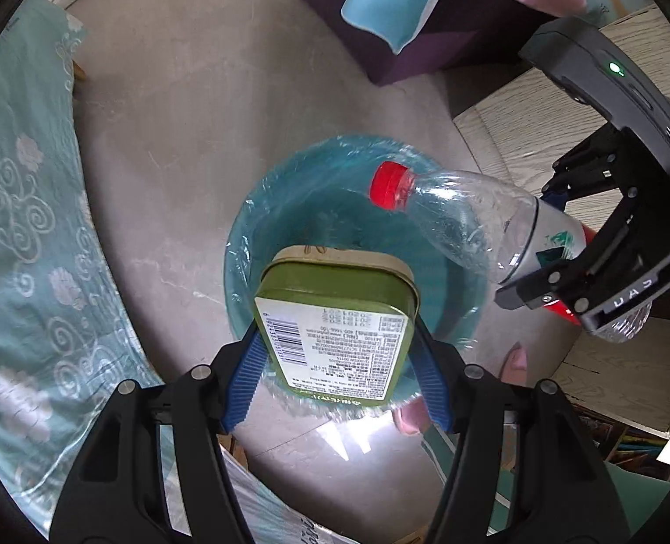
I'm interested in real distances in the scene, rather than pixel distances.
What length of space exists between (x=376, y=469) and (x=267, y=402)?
0.389 meters

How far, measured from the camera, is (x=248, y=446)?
20.75 inches

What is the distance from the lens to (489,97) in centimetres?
38.4

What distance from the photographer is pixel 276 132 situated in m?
0.443

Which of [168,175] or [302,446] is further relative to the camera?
[302,446]

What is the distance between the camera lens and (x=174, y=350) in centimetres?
44.4

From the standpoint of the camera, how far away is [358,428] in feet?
1.942

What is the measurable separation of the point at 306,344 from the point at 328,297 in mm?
28

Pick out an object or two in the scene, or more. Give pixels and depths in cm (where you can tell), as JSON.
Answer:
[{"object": "green tin", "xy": [337, 324], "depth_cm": 9.1}, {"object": "dark purple box", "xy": [424, 40]}]

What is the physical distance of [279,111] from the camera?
43.9cm

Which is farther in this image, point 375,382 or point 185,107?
point 185,107

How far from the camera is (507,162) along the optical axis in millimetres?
450

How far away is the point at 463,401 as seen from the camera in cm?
6.2

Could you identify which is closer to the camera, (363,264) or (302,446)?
(363,264)

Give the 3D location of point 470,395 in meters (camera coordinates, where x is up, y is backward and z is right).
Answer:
(-0.035, -0.063, 0.038)

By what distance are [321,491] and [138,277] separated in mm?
724

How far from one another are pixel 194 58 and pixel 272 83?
0.207m

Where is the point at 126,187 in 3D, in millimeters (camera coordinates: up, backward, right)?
(161, -390, -407)
